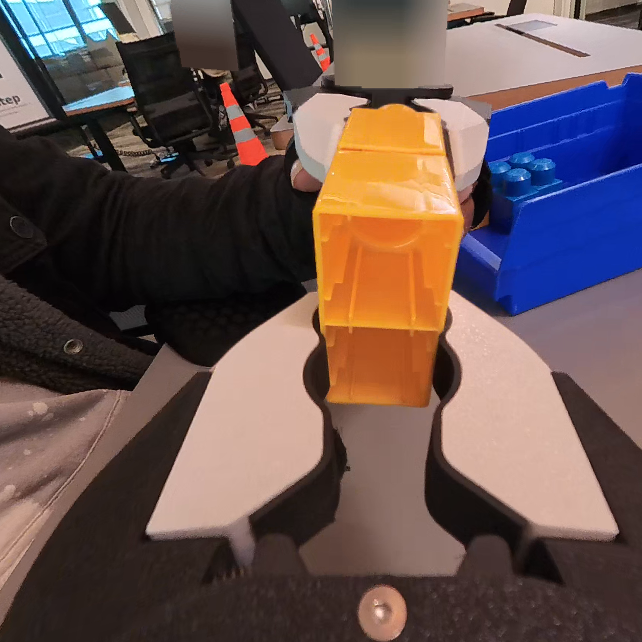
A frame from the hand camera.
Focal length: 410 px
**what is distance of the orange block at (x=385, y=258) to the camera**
9.5cm

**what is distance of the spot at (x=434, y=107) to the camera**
18.8cm

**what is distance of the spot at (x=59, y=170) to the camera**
38.9cm

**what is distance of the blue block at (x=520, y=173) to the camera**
37.4cm

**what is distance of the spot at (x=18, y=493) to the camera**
29.9cm

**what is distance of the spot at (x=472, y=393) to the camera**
8.3cm

